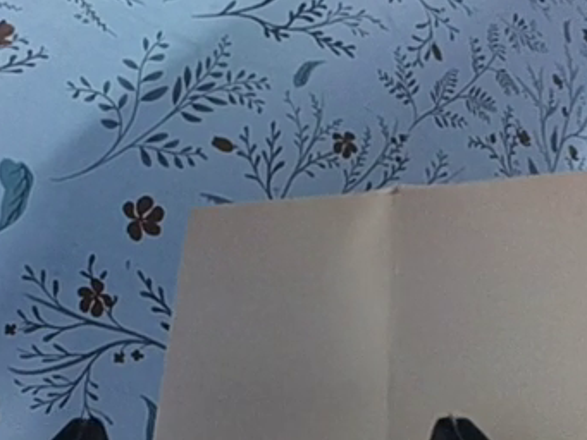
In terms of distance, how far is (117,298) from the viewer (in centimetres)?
20.2

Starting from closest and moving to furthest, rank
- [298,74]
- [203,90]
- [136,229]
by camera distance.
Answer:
1. [136,229]
2. [203,90]
3. [298,74]

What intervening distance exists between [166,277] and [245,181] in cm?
5.4

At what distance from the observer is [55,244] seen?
19.6 centimetres

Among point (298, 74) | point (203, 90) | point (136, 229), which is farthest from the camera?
point (298, 74)

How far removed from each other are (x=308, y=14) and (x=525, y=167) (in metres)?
0.16

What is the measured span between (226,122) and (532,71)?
0.24 metres

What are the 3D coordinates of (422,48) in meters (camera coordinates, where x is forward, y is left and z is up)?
(0.322, -0.075, 0.097)

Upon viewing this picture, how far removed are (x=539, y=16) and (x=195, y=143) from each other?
0.32 m

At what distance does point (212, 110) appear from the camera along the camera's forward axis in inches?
9.52

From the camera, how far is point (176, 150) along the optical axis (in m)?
0.23

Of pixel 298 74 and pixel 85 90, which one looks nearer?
pixel 85 90

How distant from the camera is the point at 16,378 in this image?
0.580ft

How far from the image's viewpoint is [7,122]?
19.7 cm

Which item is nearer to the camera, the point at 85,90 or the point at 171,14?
the point at 85,90

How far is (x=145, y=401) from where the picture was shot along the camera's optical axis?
0.648ft

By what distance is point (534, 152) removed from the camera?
1.147 feet

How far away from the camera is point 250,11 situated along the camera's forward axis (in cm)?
26.7

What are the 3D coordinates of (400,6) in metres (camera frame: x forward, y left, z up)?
(0.323, -0.063, 0.124)

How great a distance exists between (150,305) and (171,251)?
0.073ft

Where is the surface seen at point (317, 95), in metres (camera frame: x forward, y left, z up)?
(0.272, -0.012, 0.059)
